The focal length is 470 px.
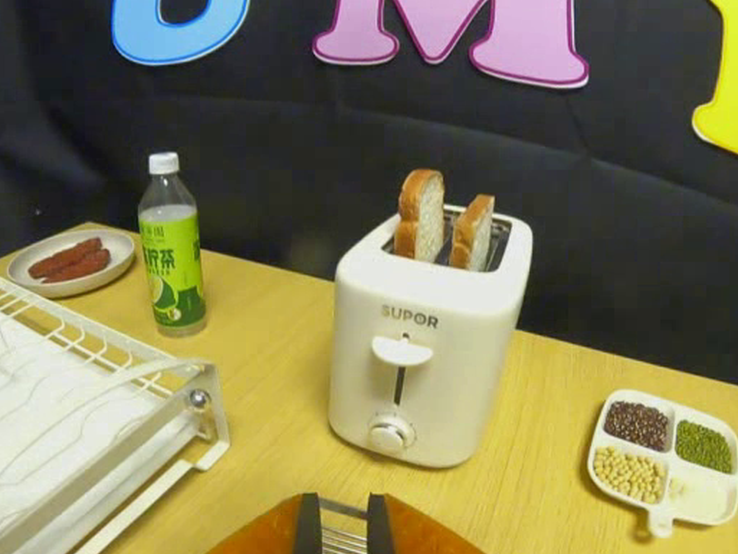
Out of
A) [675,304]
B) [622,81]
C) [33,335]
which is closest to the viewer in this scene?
[33,335]

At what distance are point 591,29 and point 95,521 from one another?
2.377ft

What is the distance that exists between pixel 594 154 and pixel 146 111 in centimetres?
66.6

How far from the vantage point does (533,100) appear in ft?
1.68

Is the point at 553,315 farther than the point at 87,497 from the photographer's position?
Yes

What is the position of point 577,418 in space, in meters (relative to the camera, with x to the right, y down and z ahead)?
(0.192, 0.143, 0.382)

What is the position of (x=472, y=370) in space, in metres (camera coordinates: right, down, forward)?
(0.064, 0.065, 0.280)

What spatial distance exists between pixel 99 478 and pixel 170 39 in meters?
0.69

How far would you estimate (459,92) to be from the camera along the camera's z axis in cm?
53.4

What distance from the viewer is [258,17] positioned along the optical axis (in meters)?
0.55

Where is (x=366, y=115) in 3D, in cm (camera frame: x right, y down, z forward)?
(-0.2, -24.0, 58.0)

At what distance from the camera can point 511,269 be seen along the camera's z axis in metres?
0.30

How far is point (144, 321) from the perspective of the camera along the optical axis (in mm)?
479

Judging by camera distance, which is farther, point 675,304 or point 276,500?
point 675,304

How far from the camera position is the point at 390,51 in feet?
1.74

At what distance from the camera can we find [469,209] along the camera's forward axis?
35.0 cm

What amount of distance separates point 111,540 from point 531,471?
30.9 cm

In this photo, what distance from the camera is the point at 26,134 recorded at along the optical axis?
745mm

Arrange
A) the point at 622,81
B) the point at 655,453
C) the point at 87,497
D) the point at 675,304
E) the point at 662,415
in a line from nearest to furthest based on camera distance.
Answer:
the point at 87,497 < the point at 655,453 < the point at 662,415 < the point at 622,81 < the point at 675,304

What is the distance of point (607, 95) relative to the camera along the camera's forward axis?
18.97 inches

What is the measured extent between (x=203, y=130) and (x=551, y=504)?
0.69 meters

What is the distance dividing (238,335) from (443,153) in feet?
1.17

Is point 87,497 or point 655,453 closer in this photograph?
point 87,497
